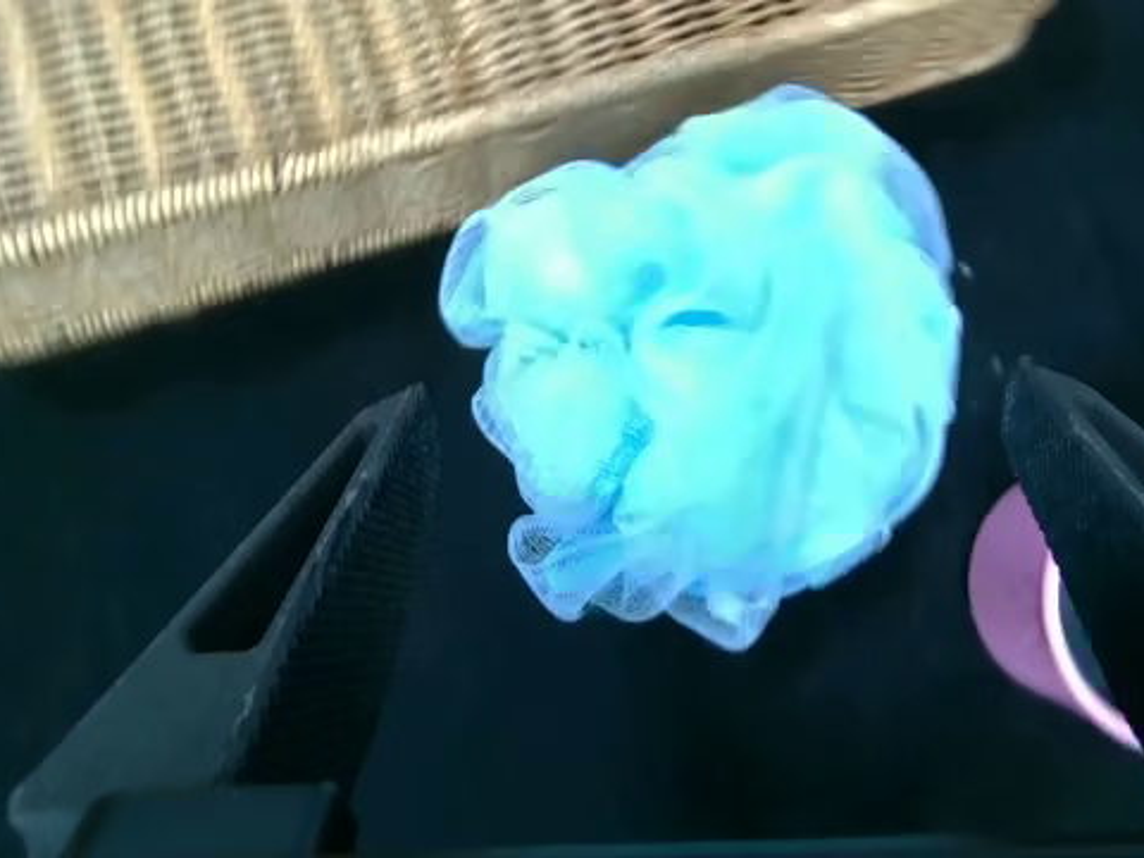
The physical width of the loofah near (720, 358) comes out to 12.5 cm.
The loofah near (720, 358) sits 17.0 cm from the camera.
